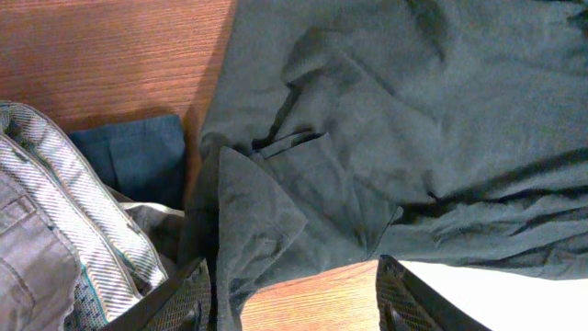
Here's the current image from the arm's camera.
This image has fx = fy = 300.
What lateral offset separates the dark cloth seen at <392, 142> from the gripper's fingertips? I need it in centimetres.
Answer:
right by 8.5
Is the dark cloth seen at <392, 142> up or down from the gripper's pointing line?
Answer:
down
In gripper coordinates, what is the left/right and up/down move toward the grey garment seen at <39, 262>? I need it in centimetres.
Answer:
left by 15.6 / down by 6.0
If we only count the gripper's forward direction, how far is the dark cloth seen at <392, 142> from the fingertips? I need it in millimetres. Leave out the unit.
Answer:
170
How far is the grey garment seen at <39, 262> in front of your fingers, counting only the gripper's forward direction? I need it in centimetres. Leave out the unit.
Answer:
6.5
